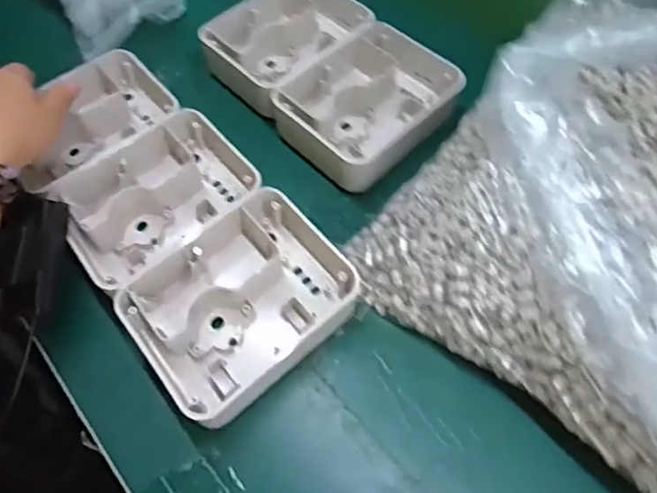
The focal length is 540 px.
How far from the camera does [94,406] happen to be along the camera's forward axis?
34.0 cm

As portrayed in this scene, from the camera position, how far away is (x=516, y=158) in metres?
0.292

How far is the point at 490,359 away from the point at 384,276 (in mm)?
77

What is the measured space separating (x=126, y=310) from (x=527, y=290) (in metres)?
0.230

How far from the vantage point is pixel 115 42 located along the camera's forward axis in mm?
434

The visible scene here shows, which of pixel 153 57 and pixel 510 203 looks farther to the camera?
pixel 153 57

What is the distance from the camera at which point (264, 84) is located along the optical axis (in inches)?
15.88

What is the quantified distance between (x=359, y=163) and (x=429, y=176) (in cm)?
5.4

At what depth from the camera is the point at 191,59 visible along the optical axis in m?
0.485

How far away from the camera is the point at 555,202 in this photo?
27.8 cm

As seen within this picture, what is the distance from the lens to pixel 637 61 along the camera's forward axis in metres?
0.269

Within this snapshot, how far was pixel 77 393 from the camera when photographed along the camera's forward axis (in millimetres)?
342

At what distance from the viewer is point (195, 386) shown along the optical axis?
344 millimetres

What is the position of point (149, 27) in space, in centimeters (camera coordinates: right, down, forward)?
(-16.7, -20.3, 46.8)

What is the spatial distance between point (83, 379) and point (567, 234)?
29.6 cm

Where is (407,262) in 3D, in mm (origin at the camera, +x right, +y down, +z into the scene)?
(47, 8, 336)

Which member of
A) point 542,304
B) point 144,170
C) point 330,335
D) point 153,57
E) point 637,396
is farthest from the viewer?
point 153,57

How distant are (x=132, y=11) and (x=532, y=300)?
1.216 ft

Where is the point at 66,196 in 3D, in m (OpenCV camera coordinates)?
(-0.183, -0.035, 0.361)

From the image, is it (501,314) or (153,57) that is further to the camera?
(153,57)

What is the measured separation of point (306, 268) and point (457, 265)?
10.6 centimetres

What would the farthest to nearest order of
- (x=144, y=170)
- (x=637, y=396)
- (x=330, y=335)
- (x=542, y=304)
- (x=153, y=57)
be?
(x=153, y=57)
(x=144, y=170)
(x=330, y=335)
(x=542, y=304)
(x=637, y=396)

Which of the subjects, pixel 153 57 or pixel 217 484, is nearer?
pixel 217 484
